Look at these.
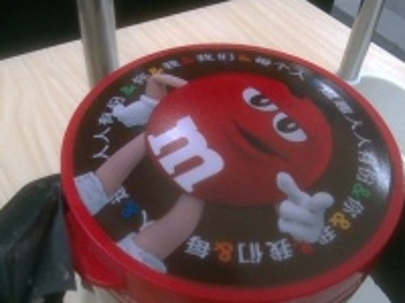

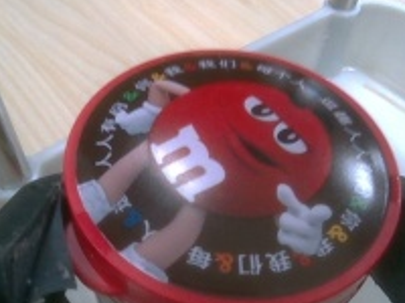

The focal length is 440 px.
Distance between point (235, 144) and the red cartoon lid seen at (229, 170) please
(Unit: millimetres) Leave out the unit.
6

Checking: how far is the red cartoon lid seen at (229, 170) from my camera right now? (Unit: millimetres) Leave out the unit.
81

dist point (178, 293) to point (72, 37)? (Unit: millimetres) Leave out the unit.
272

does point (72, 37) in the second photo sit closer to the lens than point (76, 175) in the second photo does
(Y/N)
N.

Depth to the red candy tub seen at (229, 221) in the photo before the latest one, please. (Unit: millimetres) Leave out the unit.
75

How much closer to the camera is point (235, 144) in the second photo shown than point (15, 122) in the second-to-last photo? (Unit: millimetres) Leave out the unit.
259

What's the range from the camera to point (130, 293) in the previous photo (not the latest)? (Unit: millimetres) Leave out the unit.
73

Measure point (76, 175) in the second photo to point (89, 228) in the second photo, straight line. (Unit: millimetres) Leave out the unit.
12

